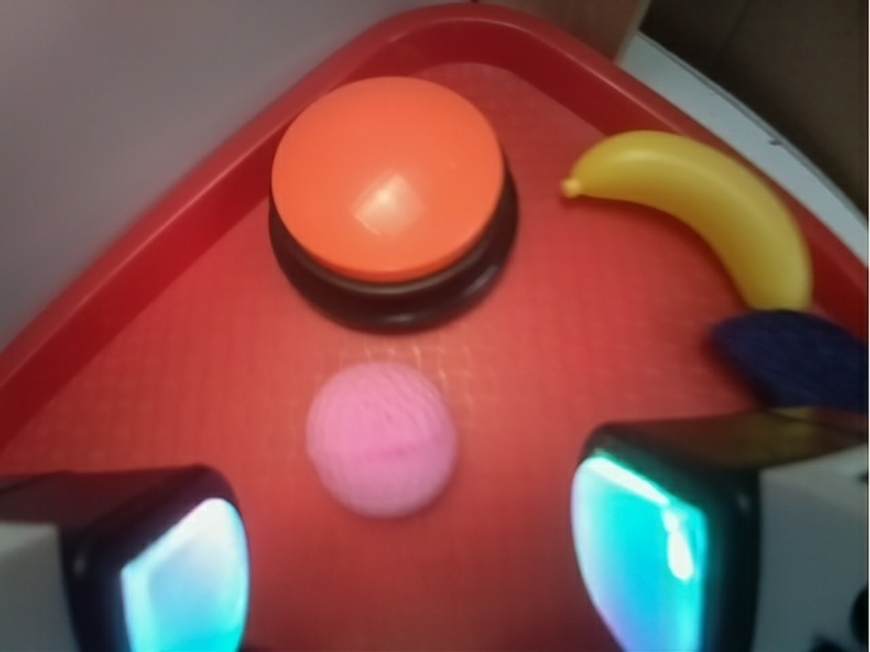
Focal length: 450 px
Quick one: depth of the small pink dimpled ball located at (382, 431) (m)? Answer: 0.117 metres
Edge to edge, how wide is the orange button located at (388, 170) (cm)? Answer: 7.0 centimetres
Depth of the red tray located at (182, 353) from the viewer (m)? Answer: 0.158 metres
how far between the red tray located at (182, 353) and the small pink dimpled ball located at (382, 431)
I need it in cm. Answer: 8.7 centimetres
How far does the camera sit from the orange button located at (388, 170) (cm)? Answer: 13.0 centimetres
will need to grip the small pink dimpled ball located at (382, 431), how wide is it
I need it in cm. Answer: 3.9 centimetres
